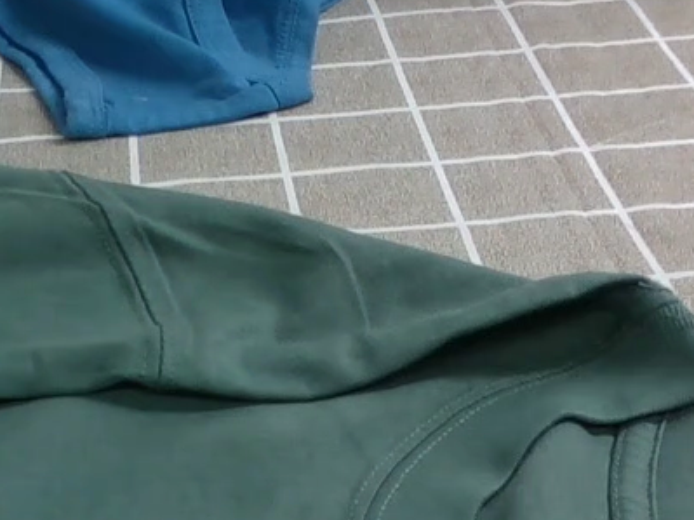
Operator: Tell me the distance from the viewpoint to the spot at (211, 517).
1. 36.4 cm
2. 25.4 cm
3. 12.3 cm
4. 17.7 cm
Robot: 1
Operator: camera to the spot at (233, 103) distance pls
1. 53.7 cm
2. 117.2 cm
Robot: 1
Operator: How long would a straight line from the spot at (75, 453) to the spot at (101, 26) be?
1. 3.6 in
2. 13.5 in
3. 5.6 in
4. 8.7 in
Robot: 4
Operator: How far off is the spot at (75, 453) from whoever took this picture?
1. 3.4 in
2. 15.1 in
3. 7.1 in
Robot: 2
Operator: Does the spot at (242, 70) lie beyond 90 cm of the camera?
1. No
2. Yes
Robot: 1
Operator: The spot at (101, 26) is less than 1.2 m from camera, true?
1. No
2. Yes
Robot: 2
